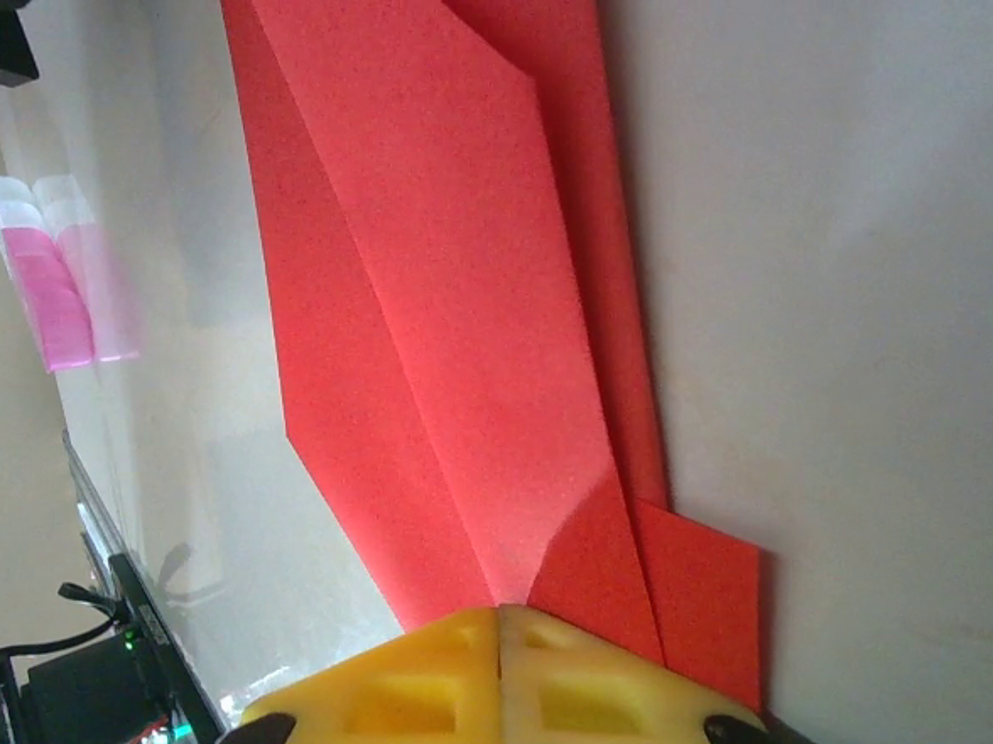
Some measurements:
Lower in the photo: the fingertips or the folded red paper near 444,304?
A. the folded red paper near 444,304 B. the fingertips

B. the fingertips

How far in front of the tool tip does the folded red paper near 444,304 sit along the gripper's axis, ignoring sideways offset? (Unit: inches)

0.5 in

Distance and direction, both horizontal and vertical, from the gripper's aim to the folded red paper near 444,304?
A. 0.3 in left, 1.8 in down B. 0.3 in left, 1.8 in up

B. 0.3 in left, 1.8 in up

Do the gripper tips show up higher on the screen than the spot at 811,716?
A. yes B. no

A. yes

